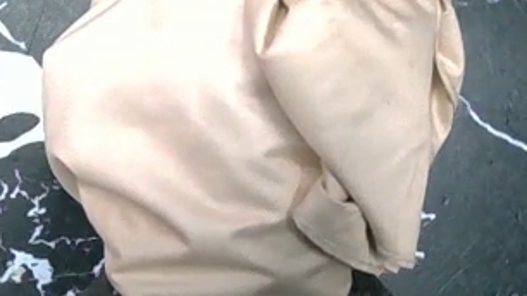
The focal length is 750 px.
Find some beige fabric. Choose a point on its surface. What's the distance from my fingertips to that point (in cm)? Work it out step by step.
Where the fingertips would meet: at (245, 255), depth ≈ 14.9 cm
Beige fabric: at (252, 74), depth ≈ 10.3 cm
Forward = object depth - fingertip depth = 10.3 - 14.9 = -4.6 cm
Right of the fingertips ≈ 0.2 cm
Down from the fingertips ≈ -3.0 cm
Straight-line distance = √(forward² + right² + down²) = √((-4.6)² + 0.2² + (-3.0)²) = 5.5 cm
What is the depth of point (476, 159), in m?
0.16
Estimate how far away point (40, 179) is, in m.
0.15
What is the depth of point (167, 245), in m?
0.11
